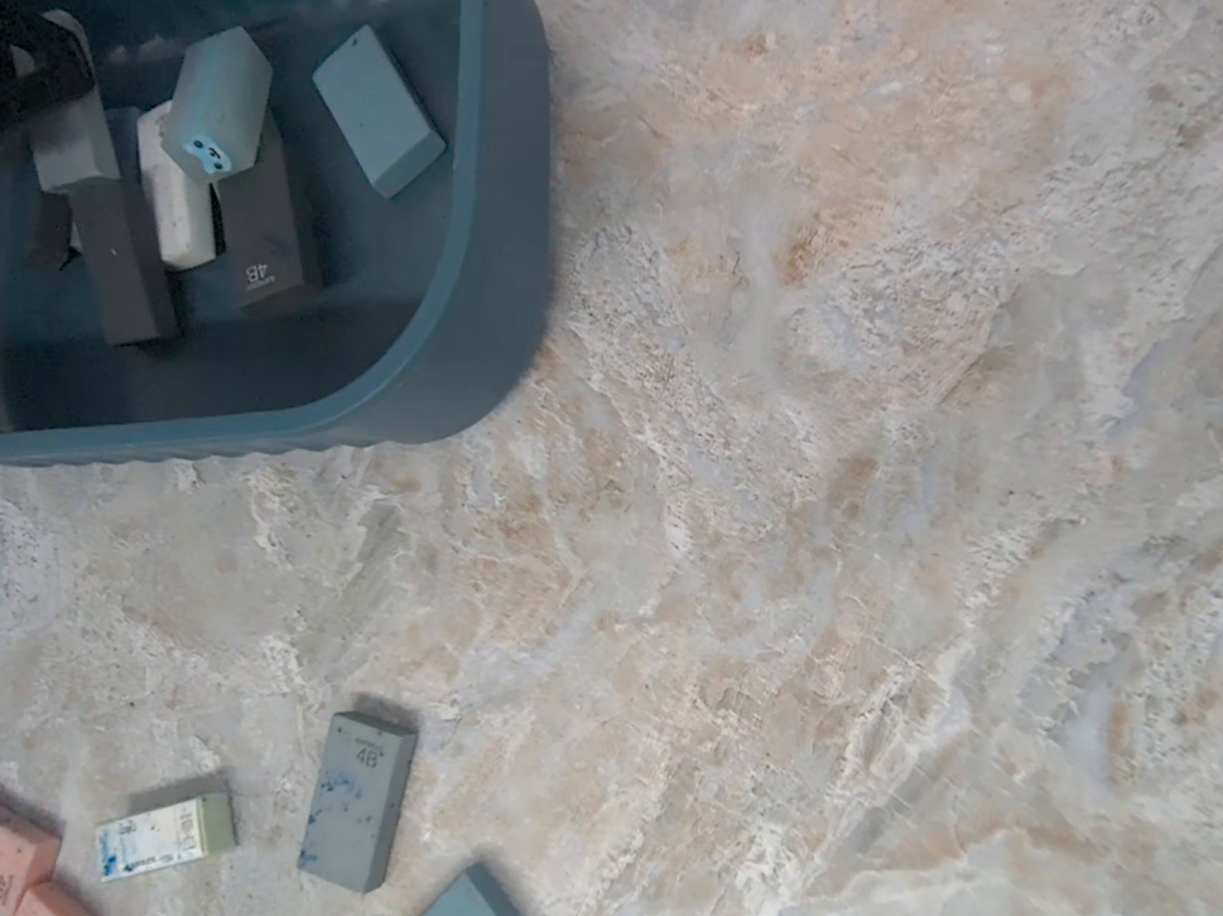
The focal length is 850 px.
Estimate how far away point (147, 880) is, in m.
0.276
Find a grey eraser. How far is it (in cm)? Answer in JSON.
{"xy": [366, 753], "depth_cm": 24.9}
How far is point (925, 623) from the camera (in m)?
0.223
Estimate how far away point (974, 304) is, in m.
0.227
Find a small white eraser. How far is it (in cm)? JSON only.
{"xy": [181, 832], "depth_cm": 26.0}
